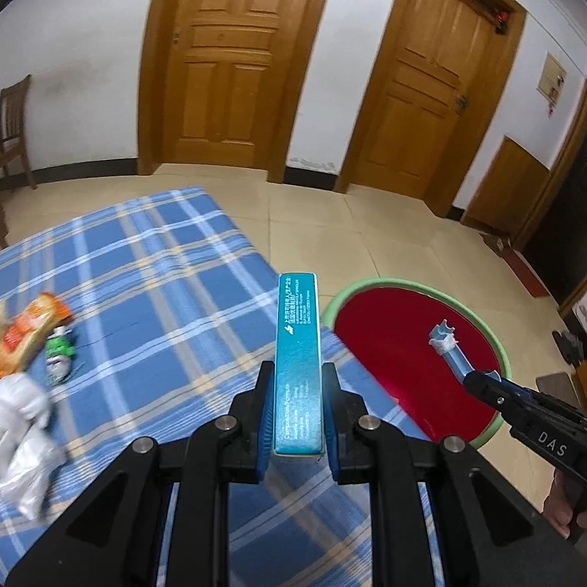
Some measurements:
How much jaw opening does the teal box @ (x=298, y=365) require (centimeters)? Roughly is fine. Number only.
2
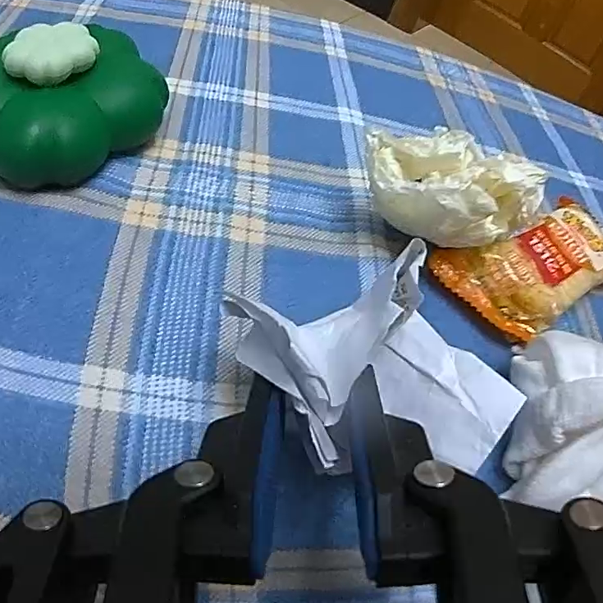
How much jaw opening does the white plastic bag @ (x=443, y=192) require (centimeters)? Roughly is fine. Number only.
4
